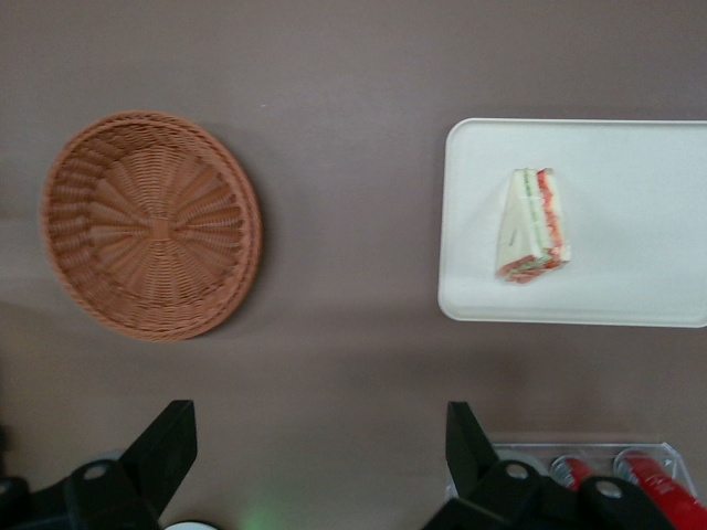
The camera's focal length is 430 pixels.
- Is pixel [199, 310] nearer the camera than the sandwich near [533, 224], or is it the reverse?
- the sandwich near [533, 224]
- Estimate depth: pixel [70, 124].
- 58.0 cm
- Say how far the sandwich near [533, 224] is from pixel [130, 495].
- 47.7 cm
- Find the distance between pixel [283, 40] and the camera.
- 54.5 cm
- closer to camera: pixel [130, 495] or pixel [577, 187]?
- pixel [130, 495]
